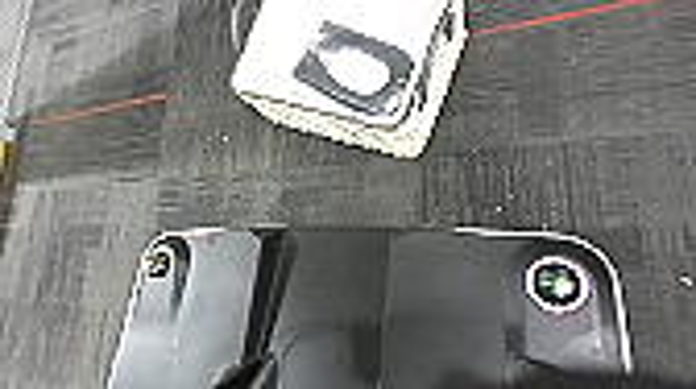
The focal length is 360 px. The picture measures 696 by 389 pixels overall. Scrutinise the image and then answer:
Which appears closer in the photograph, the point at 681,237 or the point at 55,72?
the point at 681,237

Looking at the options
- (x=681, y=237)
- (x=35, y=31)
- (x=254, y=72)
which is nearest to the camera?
(x=681, y=237)

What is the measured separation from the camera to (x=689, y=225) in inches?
21.54

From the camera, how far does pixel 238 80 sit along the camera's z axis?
728 millimetres

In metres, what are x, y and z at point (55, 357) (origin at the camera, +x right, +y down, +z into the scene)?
(-0.782, 0.447, 0.995)

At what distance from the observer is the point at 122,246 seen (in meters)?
0.986

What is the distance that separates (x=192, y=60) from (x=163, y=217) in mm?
452

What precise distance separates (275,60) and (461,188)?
19.04 inches

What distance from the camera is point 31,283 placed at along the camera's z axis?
43.26 inches

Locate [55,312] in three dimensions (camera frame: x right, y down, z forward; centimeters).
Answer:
(-81.0, 33.2, 103.2)

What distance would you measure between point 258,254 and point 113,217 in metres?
0.724

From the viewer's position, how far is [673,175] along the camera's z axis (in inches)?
22.27

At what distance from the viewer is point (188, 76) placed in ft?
3.342

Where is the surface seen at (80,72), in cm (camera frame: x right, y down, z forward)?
(-87.0, -42.3, 121.7)

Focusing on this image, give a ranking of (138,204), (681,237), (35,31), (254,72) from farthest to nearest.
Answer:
(35,31) > (138,204) > (254,72) > (681,237)

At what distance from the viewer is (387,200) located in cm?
73.6

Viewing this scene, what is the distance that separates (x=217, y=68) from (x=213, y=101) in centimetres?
9.7

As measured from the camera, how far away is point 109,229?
3.337 feet

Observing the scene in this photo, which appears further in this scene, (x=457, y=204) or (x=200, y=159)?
(x=200, y=159)

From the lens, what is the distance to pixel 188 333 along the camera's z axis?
52.9 centimetres

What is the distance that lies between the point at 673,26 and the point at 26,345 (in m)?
1.700

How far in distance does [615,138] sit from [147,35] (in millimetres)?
1251

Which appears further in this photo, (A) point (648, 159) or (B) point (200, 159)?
(B) point (200, 159)
